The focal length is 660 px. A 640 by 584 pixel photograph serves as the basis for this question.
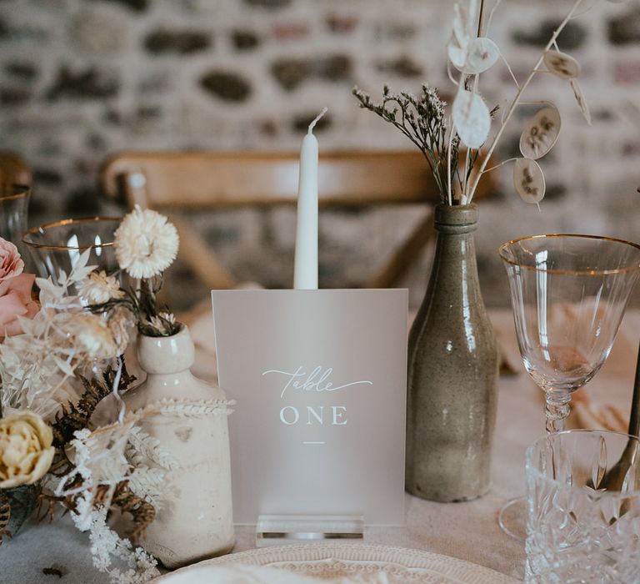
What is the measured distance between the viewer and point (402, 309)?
0.61m

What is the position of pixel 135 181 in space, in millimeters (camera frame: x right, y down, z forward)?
(-370, -221, 1329)

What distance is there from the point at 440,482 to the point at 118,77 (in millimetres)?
1736

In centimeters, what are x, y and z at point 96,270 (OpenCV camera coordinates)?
(-21, -2, 63)

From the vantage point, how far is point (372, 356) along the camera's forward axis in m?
0.62

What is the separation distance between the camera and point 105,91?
2.02 metres

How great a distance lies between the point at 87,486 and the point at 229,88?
169 cm

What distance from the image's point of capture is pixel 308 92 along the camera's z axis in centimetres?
203

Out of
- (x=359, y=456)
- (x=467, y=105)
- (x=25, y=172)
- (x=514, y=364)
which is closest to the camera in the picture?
(x=467, y=105)

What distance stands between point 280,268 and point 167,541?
1617 mm

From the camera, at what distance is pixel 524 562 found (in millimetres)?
598

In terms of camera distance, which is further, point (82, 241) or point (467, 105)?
point (82, 241)

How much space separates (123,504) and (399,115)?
1391mm

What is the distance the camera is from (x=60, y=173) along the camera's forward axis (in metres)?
2.09

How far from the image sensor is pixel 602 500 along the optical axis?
481mm

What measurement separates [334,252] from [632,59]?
3.50 ft

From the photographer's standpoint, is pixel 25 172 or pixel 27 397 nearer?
pixel 27 397

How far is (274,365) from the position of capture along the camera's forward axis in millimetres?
627

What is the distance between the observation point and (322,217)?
213cm

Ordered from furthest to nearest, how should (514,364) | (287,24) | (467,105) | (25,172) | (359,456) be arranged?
(287,24) > (25,172) > (514,364) > (359,456) > (467,105)

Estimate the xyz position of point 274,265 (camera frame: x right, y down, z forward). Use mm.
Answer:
(-148, -86, 2162)

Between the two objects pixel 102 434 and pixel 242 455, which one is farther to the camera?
pixel 242 455

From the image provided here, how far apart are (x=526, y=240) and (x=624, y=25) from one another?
1682 millimetres
